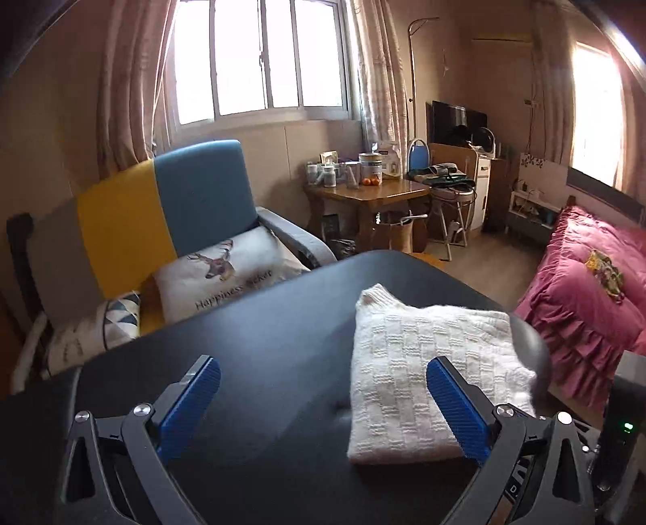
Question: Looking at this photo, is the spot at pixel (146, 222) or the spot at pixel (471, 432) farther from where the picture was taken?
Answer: spot at pixel (146, 222)

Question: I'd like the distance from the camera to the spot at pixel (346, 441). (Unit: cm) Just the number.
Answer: 26.1

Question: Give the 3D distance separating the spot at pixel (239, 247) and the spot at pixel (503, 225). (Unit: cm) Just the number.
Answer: 237.3

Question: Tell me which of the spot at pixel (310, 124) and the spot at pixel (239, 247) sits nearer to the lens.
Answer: spot at pixel (239, 247)

